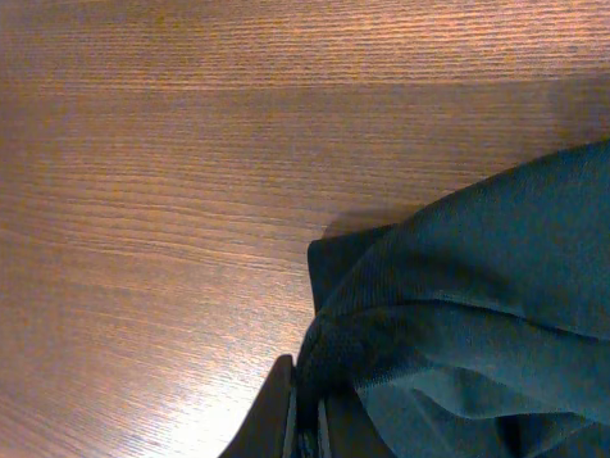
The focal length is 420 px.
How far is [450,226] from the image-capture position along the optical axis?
0.18 m

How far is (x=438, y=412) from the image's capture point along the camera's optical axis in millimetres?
193

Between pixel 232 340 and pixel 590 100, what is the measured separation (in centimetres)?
22.7

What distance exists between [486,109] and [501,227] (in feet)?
0.20

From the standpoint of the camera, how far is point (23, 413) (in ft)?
1.08

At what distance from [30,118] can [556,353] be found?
0.36m

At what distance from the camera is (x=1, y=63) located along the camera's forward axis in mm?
312

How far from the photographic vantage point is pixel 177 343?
0.892 ft

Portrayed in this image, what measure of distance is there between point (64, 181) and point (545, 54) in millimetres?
306

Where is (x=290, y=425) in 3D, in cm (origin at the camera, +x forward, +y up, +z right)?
(6.6, -3.1, -0.2)

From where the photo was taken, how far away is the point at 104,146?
28.3 cm

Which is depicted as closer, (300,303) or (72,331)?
(300,303)

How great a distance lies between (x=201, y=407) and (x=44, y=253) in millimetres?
164

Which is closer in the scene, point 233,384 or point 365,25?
point 365,25

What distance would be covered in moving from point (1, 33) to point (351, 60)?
271mm

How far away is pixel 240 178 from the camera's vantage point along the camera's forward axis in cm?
24.8

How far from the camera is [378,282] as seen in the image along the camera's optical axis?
7.30 inches

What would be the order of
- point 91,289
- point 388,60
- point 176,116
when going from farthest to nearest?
point 91,289
point 176,116
point 388,60

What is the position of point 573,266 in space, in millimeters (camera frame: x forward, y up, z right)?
(177, -16, 116)

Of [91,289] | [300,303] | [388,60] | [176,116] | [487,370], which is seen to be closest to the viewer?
[487,370]

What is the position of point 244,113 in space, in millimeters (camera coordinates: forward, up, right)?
(245, 68, -36)

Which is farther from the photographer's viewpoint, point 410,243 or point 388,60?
point 388,60

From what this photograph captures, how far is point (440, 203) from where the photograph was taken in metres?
0.19
